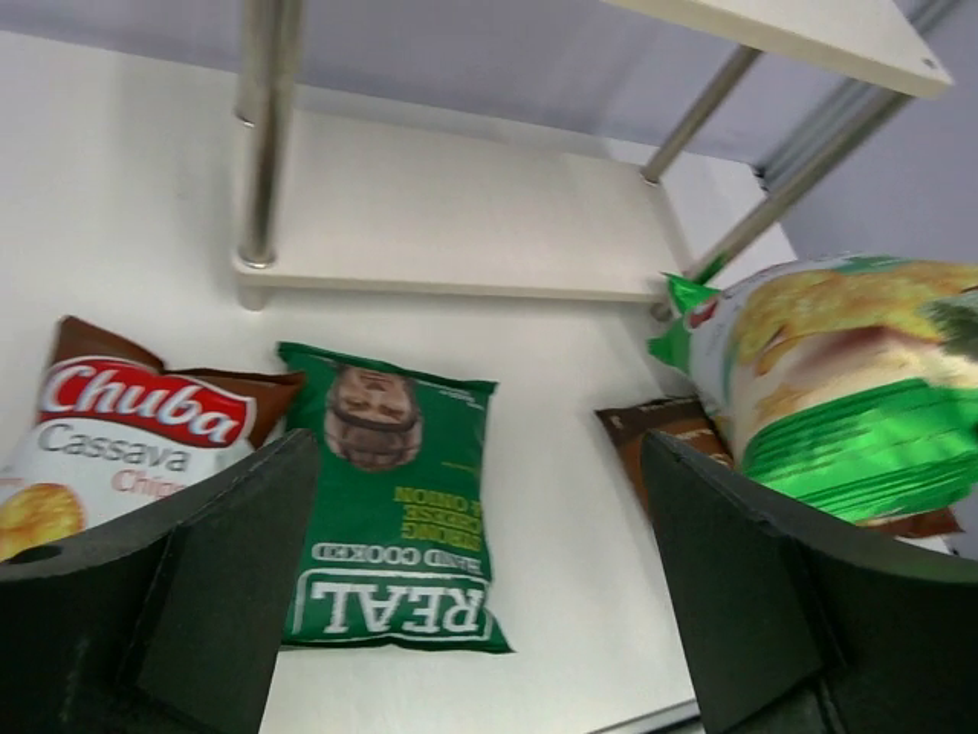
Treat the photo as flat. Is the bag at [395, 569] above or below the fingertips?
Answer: below
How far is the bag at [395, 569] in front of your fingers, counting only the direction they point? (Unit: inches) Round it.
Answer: around 3 inches
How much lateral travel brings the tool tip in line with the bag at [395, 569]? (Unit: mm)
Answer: left 64 millimetres
